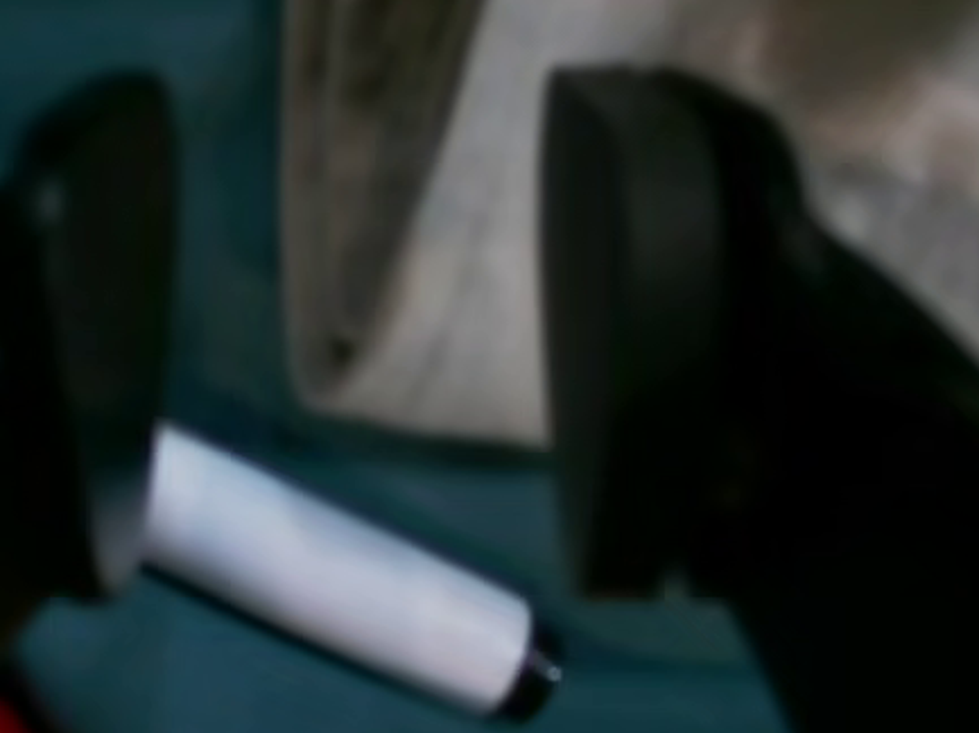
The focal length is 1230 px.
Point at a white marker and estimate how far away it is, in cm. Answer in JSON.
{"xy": [342, 582], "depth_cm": 15.8}
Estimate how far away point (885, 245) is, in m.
0.159
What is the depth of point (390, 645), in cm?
15.8
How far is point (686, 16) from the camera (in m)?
0.152
